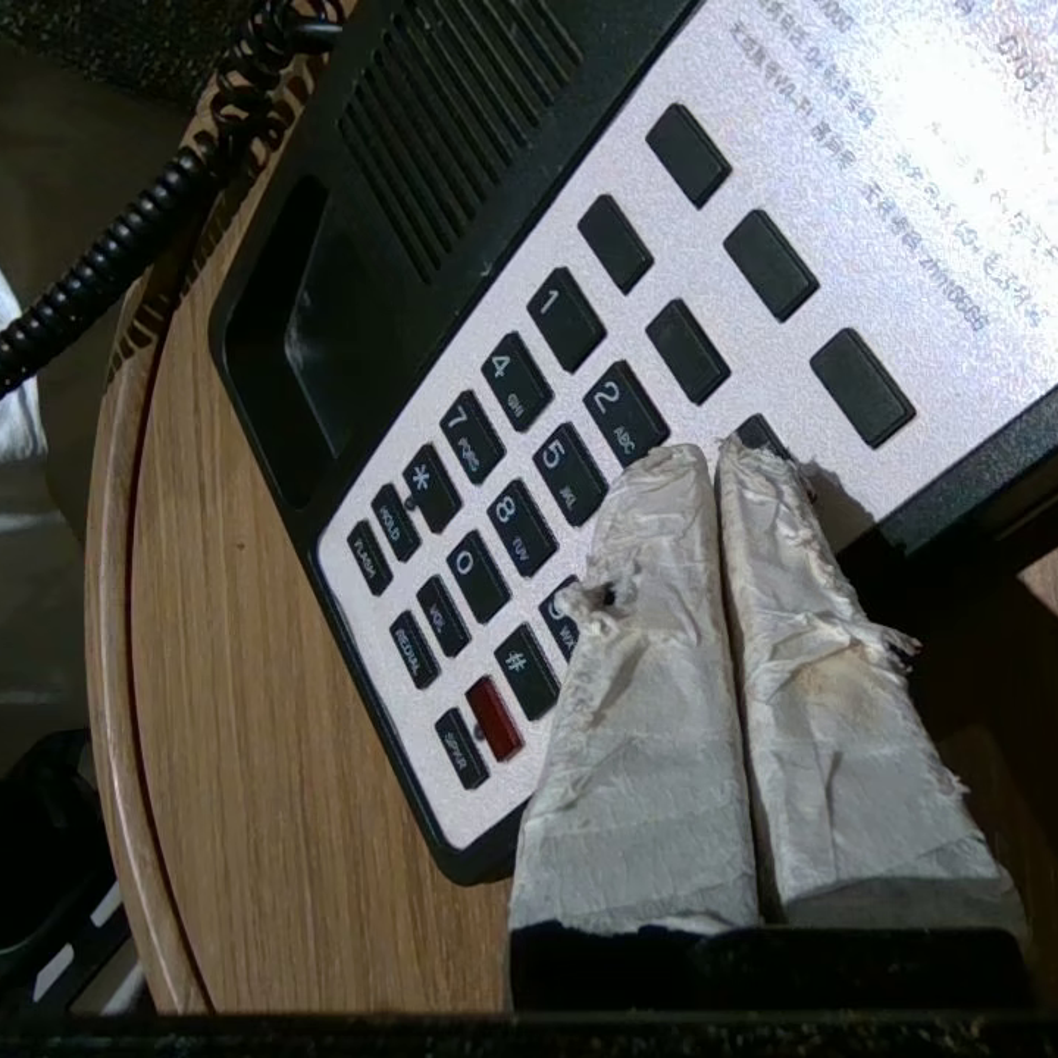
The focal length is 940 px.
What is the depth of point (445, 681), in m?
0.189
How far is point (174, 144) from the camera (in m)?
0.466
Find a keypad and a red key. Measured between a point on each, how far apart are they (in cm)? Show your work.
Keypad: at (620, 409), depth ≈ 15.9 cm
Red key: at (484, 700), depth ≈ 18.1 cm
Difference in the image plane ≈ 5.9 cm
Depth difference = 18.1 - 15.9 = 2.2 cm
Distance = √(difference in the image plane² + depth difference²) = √(5.9² + 2.2²) = 6.3 cm
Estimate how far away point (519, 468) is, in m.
0.174
